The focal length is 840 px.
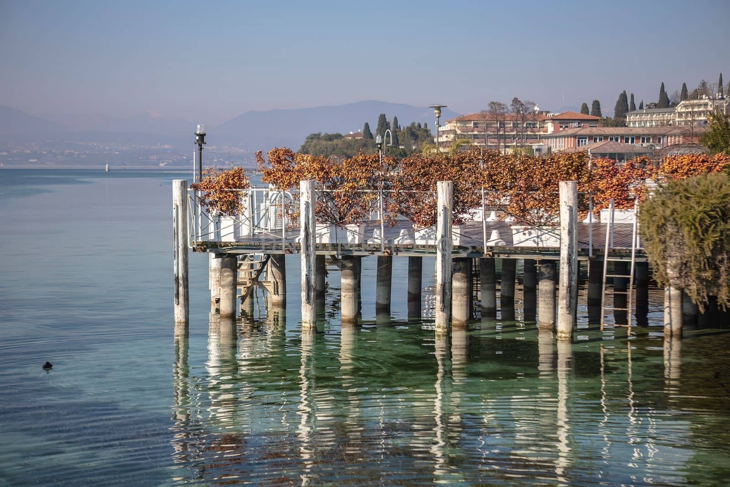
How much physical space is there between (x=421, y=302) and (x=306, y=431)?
1492 cm

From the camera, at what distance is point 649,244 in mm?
21547

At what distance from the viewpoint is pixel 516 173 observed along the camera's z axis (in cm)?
3061

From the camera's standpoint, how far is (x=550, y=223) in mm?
26969

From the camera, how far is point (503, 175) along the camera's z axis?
103 feet

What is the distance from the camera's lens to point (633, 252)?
23.2 metres

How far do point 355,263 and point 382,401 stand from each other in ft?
22.4

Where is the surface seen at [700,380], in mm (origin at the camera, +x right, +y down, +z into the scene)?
(8350, 3422, 20953)

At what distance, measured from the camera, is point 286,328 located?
27891mm

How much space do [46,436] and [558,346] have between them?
1363cm

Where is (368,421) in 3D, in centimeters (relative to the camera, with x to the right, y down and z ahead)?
(8, 379, 1794)

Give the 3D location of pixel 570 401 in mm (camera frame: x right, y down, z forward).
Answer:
(4811, 3687, 19641)

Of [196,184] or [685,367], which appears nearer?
[685,367]

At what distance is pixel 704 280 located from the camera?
68.8 ft

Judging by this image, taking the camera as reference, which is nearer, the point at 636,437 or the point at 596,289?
the point at 636,437

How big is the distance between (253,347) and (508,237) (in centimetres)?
884

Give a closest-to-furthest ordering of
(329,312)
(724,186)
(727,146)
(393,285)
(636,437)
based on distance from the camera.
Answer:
(636,437) → (724,186) → (329,312) → (393,285) → (727,146)

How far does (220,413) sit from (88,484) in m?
4.30

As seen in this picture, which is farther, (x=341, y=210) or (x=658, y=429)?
(x=341, y=210)

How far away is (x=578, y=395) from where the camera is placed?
20.1m

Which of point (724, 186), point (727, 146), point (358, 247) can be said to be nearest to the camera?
point (724, 186)

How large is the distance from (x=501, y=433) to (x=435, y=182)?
13.6m

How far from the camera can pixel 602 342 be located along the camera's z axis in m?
25.0
